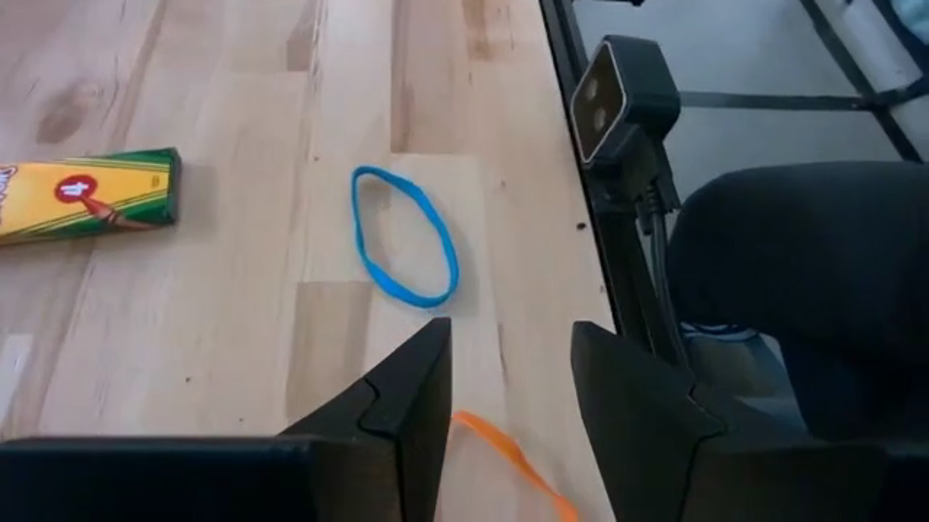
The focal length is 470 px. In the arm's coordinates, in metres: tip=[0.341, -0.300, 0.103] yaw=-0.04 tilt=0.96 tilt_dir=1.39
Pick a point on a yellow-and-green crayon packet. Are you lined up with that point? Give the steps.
Yellow-and-green crayon packet: pixel (102, 195)
Spot straight below the gripper: (453, 435)
Offset right in the image: about -0.151 m
Offset up in the image: about 0.085 m
Image right, in the arm's axes = (cos(yaw), sin(yaw)) = (cos(-0.04), sin(-0.04)) = (0.999, -0.040)
Image up, in the arm's axes = (-sin(yaw), cos(yaw)) = (0.040, 0.999)
Move = offset right * image right + offset up * image up = -0.151 * (0.999, -0.040) + 0.085 * (0.040, 0.999) = (-0.147, 0.091) m
Goal = tip + move = (0.341, -0.300) + (-0.147, 0.091) = (0.194, -0.209) m
Distance to move = sqrt((-0.147)^2 + 0.091^2) = 0.173 m
Lined up (within 0.02 m)? 0.173 >= 0.02, so no
